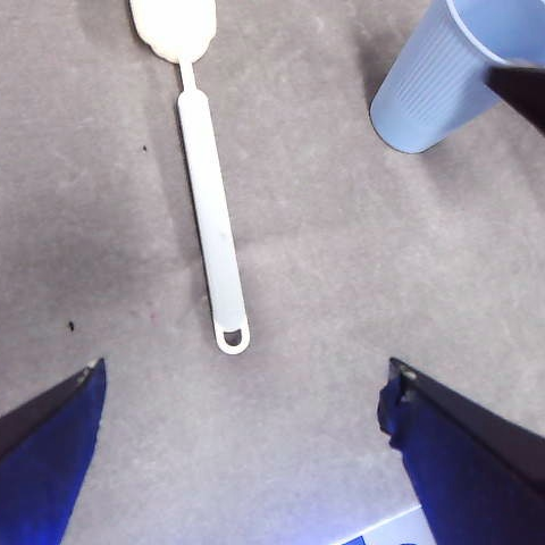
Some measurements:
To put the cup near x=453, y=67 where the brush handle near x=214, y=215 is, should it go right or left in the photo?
left
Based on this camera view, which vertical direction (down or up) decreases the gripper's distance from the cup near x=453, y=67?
up
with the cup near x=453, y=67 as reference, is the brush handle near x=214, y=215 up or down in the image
down
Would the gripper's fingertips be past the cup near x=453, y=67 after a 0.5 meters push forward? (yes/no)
Yes
